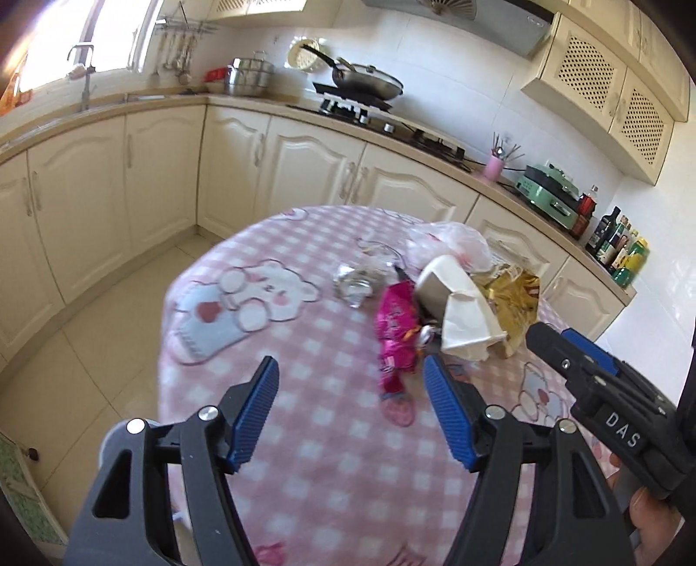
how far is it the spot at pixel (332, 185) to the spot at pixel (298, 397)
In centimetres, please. Approximately 90.4 cm.
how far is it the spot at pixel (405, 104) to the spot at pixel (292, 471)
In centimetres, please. Approximately 150.5 cm.
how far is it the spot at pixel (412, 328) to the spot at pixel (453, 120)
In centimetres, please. Approximately 135.4 cm.
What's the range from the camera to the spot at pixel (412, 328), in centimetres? Approximately 19.4 cm.
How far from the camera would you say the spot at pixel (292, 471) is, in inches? Approximately 4.8 in.
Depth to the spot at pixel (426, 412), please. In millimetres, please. Approximately 176 mm.
